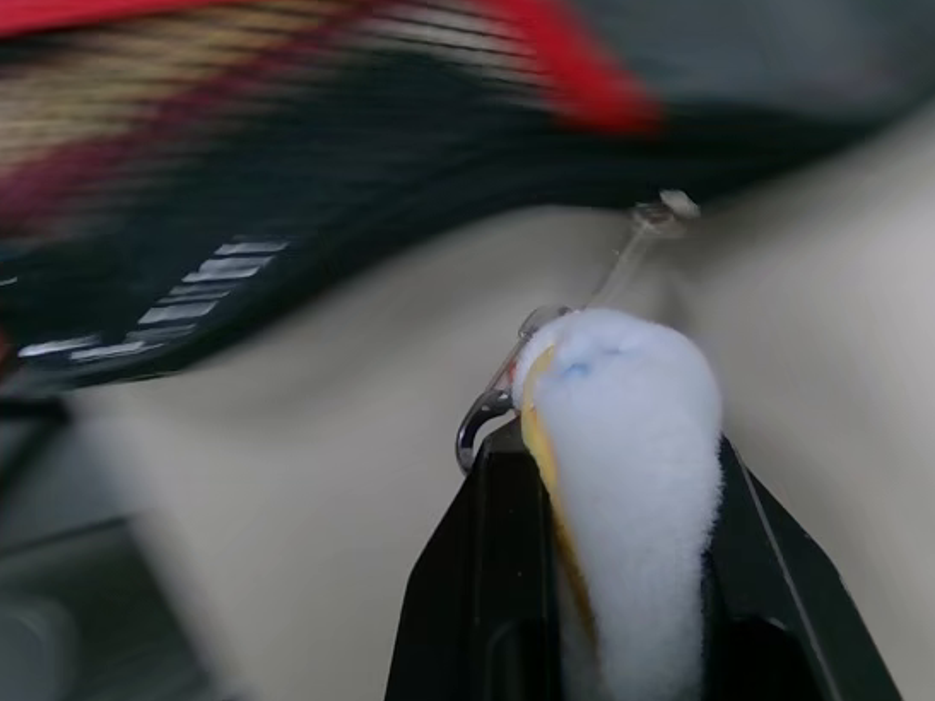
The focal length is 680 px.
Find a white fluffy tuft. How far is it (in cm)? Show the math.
Position in the image: (624, 459)
Endpoints: (564, 558), (716, 508)
Size in the image = √((716 − 564)² + (558 − 508)²) = 160 px
True size ≈ 1.5 cm
Distance = focal length × true size ÷ size in the image = 680 × 1.5 ÷ 160 = 6.4 cm
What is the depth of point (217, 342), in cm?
13.7
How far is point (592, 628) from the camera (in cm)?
6.3
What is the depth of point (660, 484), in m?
0.06
